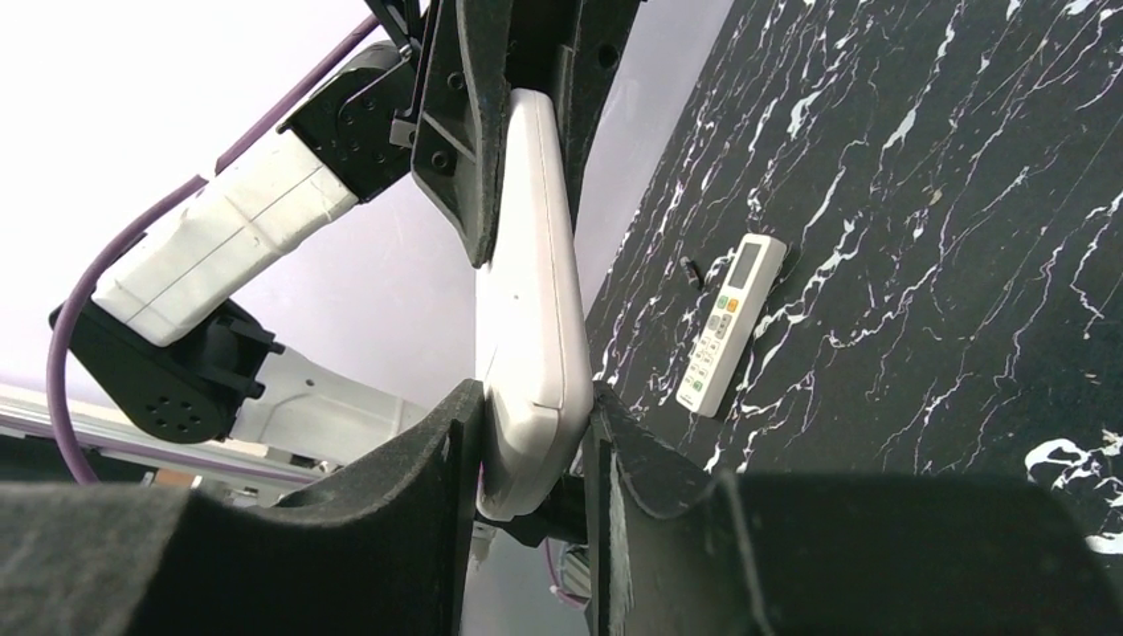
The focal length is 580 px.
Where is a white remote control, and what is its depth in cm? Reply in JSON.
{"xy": [719, 345], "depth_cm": 45.2}
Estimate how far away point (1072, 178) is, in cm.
26.9
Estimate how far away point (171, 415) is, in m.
0.379
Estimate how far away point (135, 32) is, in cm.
60.9
